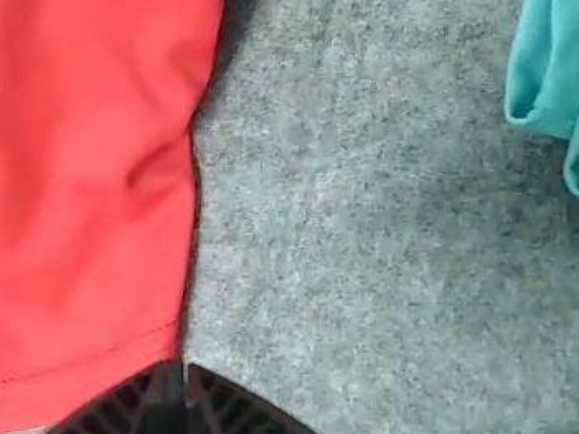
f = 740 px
Is the camera closer to the spot at (x=452, y=119) than to the spot at (x=248, y=408)? Answer yes or no. No
How far is it from the spot at (x=426, y=198) over to the spot at (x=320, y=307)? Roughly is fine. 2 inches
Find the depth of the spot at (x=510, y=370). Roughly is fine. 9 inches
Please tell me the depth of the spot at (x=320, y=307) as seen from the camera. Roughly is fine. 9 inches
From this vantage point, how far off is the spot at (x=426, y=198)? Roughly is fine. 9 inches
Work out how far the spot at (x=563, y=372) is from the camera's viewpoint. Roughly is fine. 9 inches
